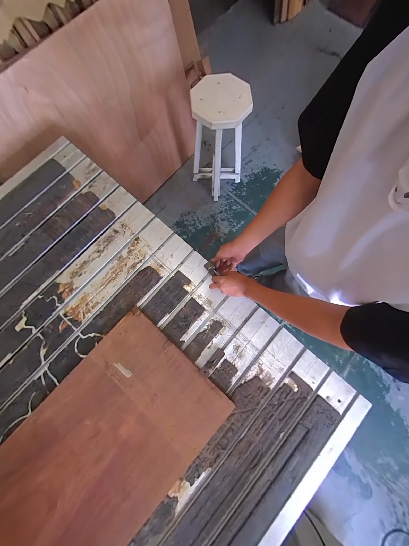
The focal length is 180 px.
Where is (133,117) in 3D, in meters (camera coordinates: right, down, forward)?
(-0.443, -0.974, 1.120)

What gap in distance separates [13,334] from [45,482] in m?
0.45

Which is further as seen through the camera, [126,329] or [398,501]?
[398,501]

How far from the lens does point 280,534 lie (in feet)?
1.65

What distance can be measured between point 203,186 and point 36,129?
3.382 ft

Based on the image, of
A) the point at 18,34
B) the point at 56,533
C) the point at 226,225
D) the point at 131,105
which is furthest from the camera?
the point at 226,225

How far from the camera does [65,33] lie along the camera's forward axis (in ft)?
2.27

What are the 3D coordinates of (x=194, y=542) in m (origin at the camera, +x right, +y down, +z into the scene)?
(-0.028, 0.761, 0.505)

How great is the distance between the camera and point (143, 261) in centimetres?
65.4

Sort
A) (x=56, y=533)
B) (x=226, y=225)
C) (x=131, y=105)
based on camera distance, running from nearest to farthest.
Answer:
(x=56, y=533), (x=131, y=105), (x=226, y=225)

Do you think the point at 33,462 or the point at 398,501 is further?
the point at 398,501

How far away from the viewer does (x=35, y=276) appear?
2.119 ft

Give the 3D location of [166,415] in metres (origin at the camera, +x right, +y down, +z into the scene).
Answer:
(-0.117, 0.433, 0.545)

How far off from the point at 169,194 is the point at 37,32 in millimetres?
936

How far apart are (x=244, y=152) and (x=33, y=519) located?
2.21m

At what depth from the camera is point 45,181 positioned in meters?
0.72

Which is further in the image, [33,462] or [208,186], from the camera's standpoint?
[208,186]

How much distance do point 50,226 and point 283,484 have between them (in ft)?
3.78

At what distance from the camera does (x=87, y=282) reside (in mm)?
637

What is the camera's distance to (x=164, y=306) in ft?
2.03

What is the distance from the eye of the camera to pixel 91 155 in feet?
3.68

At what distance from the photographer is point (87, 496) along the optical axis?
19.82 inches

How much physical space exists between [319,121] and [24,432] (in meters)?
1.10
